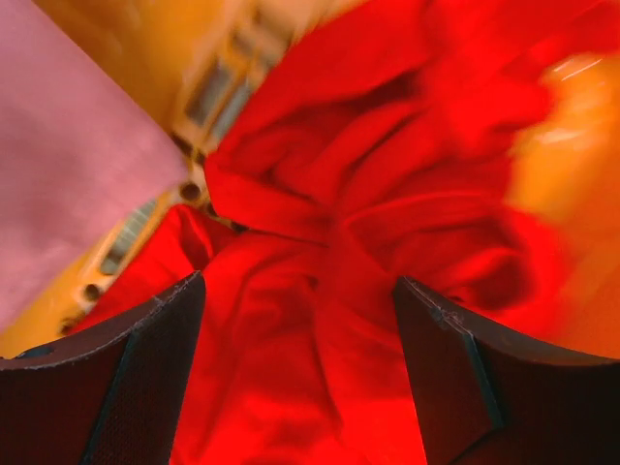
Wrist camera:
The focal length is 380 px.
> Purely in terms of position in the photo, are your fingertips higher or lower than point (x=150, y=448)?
Higher.
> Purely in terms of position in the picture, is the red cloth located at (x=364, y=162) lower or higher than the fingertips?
Higher.
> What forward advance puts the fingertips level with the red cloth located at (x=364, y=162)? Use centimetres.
Around 4.3 cm.
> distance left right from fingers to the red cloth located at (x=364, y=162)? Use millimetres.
Right: 26 mm.
